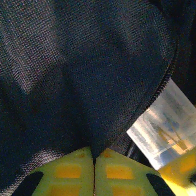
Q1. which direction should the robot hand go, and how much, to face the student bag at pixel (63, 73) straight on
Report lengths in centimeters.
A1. Left: 1.8 centimetres and up: 4.4 centimetres

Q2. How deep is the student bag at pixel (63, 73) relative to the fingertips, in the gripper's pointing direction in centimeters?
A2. 1.9 centimetres

